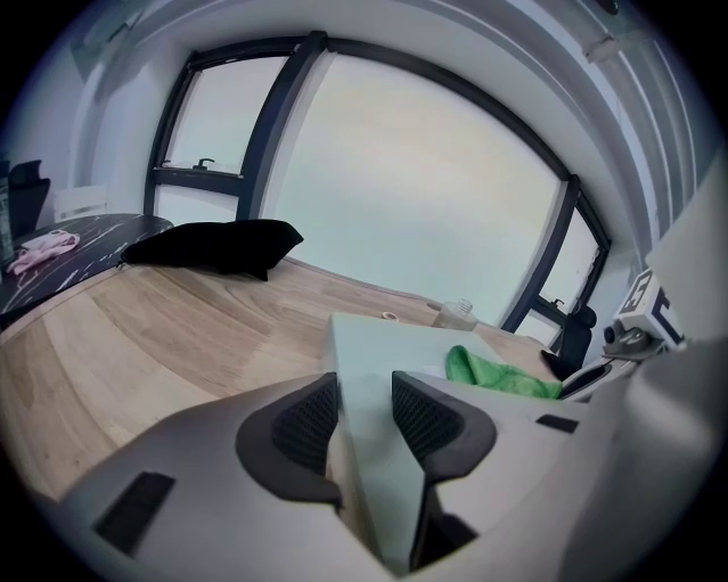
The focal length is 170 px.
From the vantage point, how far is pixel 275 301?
0.241 metres

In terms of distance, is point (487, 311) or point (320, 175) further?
point (487, 311)

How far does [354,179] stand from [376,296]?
59.2 centimetres

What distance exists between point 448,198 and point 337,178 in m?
0.515

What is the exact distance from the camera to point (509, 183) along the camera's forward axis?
0.643 metres

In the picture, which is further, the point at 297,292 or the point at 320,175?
the point at 320,175

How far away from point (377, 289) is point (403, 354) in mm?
295

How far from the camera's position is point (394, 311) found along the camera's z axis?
0.359 m

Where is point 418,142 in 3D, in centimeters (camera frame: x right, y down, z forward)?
(24.4, -66.1, 61.0)

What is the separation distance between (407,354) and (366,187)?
29.86 inches

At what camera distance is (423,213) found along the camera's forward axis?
28.98 inches

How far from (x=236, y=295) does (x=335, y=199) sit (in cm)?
66.2

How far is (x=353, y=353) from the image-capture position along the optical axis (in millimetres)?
131

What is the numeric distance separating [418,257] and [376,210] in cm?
30.6

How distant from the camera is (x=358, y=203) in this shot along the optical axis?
72.7 cm

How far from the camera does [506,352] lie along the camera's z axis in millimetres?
369

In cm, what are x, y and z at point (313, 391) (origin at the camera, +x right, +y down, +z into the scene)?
(-2.5, 5.0, 7.7)

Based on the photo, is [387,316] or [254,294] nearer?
[254,294]

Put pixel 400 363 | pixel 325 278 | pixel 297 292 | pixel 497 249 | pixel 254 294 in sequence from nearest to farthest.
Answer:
1. pixel 400 363
2. pixel 254 294
3. pixel 297 292
4. pixel 325 278
5. pixel 497 249

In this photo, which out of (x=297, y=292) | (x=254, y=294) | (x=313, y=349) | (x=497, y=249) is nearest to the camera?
(x=313, y=349)

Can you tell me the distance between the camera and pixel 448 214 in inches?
28.79

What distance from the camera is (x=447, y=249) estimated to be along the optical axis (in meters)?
0.797

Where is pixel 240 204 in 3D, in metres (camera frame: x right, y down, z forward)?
(-0.549, -0.389, 0.626)
